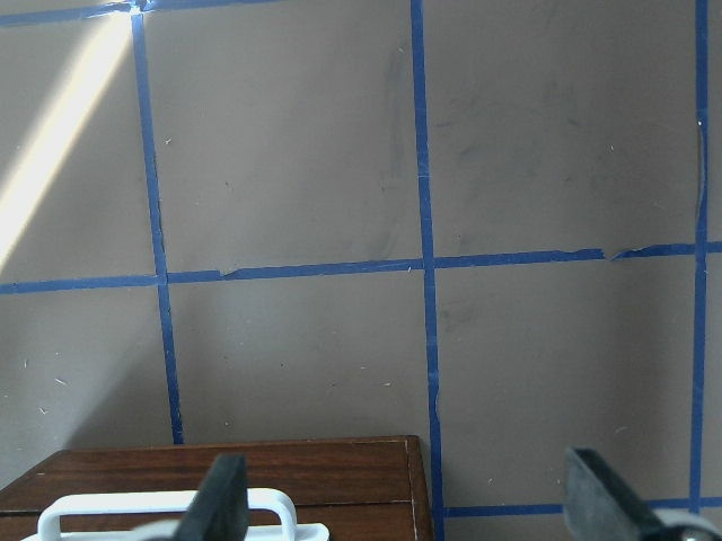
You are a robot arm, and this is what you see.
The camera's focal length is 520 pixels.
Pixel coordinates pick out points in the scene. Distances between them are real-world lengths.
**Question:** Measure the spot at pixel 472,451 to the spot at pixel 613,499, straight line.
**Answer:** ~15.2 inches.

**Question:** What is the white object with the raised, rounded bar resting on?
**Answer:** A dark brown wooden surface

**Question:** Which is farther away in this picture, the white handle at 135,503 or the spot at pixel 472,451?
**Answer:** The spot at pixel 472,451.

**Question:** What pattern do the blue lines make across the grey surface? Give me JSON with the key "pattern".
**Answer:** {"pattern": "grid"}

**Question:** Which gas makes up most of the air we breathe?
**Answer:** Nitrogen

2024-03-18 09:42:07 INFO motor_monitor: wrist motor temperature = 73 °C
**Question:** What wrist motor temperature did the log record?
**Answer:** The log recorded a wrist motor temperature of 73 °C.

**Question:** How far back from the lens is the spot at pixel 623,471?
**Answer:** ~18.9 inches.

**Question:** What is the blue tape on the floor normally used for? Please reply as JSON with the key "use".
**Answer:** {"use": "masking or marking out areas on a surface"}

